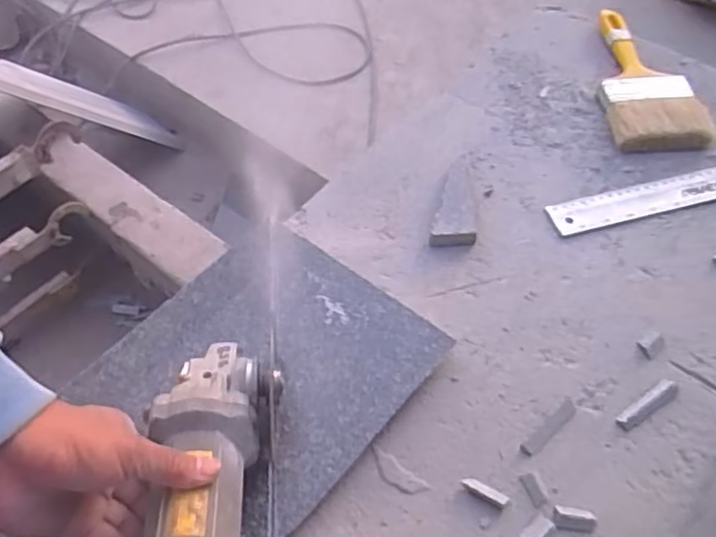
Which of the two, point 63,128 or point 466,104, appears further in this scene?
point 63,128

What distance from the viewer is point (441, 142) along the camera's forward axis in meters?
0.713

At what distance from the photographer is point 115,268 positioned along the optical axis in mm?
1477

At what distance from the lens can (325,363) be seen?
0.532 meters

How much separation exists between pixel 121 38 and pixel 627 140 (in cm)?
166.2

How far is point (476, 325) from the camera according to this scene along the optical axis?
22.72 inches

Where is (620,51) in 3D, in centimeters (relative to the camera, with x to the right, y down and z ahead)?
(31.9, -26.4, 79.2)

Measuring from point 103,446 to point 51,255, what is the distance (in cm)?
111.1

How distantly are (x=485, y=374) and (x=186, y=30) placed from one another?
1.716 meters

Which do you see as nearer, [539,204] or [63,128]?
[539,204]

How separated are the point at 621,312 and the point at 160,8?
1.819 meters

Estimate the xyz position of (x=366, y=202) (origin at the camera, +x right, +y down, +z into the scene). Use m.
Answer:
(0.009, -0.067, 0.660)

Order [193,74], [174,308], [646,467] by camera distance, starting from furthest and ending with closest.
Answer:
[193,74]
[174,308]
[646,467]

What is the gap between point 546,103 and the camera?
74.5 centimetres

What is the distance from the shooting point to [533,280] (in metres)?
0.605

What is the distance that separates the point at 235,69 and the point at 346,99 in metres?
0.351

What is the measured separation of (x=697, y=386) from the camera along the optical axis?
544 millimetres

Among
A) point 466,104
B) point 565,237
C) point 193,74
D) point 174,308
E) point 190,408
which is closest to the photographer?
point 190,408

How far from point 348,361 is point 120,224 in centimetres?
95.4

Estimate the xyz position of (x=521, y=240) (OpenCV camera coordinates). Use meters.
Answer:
(0.160, -0.027, 0.633)

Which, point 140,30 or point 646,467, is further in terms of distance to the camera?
point 140,30

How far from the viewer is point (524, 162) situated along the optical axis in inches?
27.39

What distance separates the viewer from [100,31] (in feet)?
6.283
